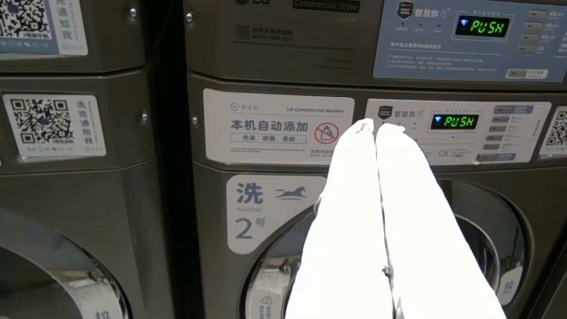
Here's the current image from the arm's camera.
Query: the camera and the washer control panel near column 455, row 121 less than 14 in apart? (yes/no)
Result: no
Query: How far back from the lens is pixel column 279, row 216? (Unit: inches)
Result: approx. 27.4 in
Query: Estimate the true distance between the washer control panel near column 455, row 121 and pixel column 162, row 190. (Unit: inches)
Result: approx. 17.3 in
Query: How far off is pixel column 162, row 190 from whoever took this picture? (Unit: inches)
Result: approx. 27.9 in
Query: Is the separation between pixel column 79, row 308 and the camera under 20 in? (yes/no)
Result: no
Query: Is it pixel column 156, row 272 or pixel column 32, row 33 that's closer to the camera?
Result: pixel column 32, row 33
